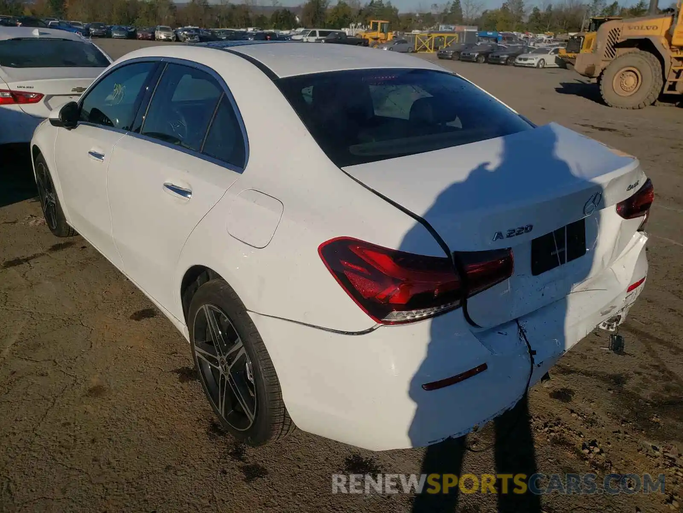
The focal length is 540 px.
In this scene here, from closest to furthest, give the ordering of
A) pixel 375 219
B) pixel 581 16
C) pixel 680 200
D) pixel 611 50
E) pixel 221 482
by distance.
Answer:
pixel 375 219 < pixel 221 482 < pixel 680 200 < pixel 611 50 < pixel 581 16

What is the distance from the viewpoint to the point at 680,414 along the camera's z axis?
8.77 ft

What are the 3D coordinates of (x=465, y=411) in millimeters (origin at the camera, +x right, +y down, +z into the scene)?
(436, 545, 1910)

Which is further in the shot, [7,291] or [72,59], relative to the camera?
[72,59]

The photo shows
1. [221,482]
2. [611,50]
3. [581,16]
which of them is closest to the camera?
[221,482]

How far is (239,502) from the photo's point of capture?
2.21 m

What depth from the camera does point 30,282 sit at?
402cm

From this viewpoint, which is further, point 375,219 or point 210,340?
point 210,340

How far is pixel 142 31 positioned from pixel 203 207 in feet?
197

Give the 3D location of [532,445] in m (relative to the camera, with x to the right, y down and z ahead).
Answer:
(0.88, 0.87, 2.50)

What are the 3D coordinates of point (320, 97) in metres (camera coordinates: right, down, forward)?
(-0.10, -0.72, 2.46)

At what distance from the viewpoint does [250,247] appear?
6.89 ft

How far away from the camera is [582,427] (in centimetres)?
260

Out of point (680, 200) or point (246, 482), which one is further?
point (680, 200)

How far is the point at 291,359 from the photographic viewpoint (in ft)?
6.63

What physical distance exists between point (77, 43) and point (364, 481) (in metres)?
6.99

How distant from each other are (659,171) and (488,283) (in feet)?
21.9

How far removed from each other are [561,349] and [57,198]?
3.90 metres

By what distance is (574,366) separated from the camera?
121 inches

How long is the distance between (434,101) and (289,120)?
920mm

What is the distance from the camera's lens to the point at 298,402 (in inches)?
81.7

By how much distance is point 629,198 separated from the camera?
94.3 inches

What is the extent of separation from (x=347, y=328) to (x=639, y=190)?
1.57 m
